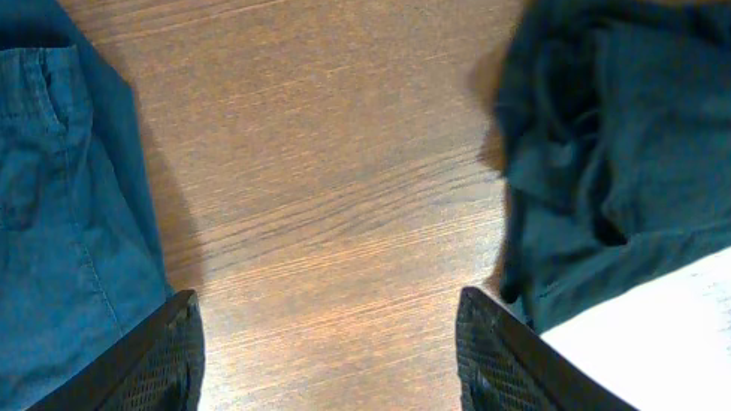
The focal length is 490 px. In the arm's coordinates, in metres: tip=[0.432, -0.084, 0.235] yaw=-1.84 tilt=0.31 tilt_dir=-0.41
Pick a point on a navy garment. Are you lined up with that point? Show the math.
Navy garment: at (652, 103)
Going straight down, the gripper lands at: (315, 138)
Offset right in the image ~ 0.226 m
Offset up in the image ~ 0.028 m
Image right, in the arm's axes = (cos(yaw), sin(yaw)) = (cos(-1.84), sin(-1.84)) = (-0.266, -0.964)
Image up, in the arm's axes = (-sin(yaw), cos(yaw)) = (0.964, -0.266)
Move = offset right * image right + offset up * image up = 0.226 * (-0.266, -0.964) + 0.028 * (0.964, -0.266) = (-0.033, -0.225) m
Target = tip + move = (0.432, -0.084) + (-0.033, -0.225) = (0.399, -0.309) m
Length of the move = sqrt((-0.033)**2 + (-0.225)**2) = 0.227 m
Lined up (within 0.02 m)? 0.227 >= 0.02, so no
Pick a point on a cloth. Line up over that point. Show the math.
Cloth: at (11, 274)
Going straight down, the gripper lands at: (315, 138)
Offset right in the image ~ -0.189 m
Offset up in the image ~ -0.080 m
Image right, in the arm's axes = (cos(yaw), sin(yaw)) = (cos(-1.84), sin(-1.84)) = (-0.266, -0.964)
Image up, in the arm's axes = (-sin(yaw), cos(yaw)) = (0.964, -0.266)
Move = offset right * image right + offset up * image up = -0.189 * (-0.266, -0.964) + (-0.080) * (0.964, -0.266) = (-0.027, 0.203) m
Target = tip + move = (0.432, -0.084) + (-0.027, 0.203) = (0.405, 0.119) m
Length of the move = sqrt((-0.027)**2 + 0.203**2) = 0.205 m
Lined up to begin with (within 0.02 m)? 0.205 >= 0.02, so no
